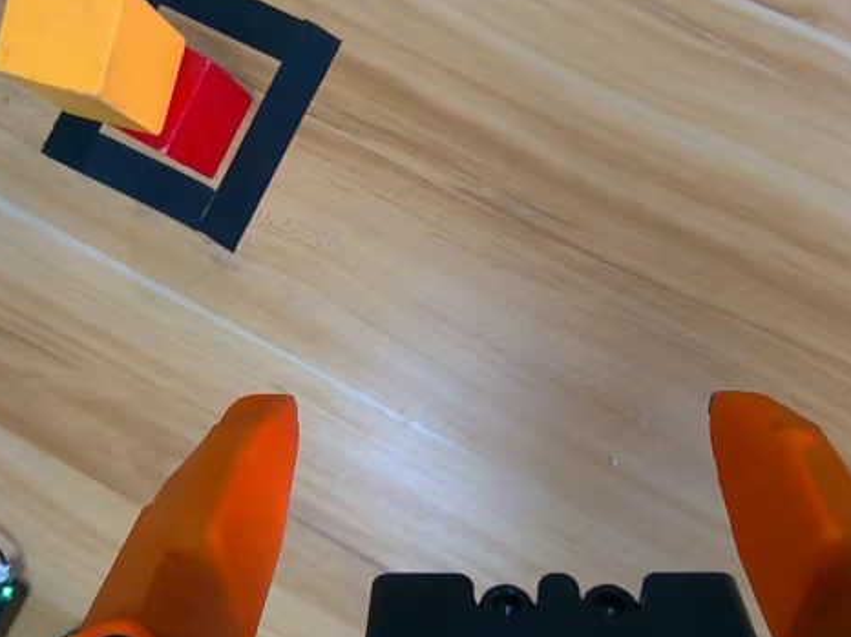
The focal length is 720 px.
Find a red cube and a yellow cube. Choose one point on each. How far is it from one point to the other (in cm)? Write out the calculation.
Red cube: pixel (199, 114), depth ~ 28.0 cm
Yellow cube: pixel (83, 41), depth ~ 23.3 cm
Gap in the image plane ~ 2.2 cm
Depth gap = 28.0 - 23.3 = 4.7 cm
Distance = sqrt(gap in the image plane**2 + depth gap**2) = sqrt(2.2**2 + 4.7**2) = 5.2 cm
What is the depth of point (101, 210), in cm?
31.7
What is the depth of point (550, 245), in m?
0.299
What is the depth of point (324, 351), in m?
0.309
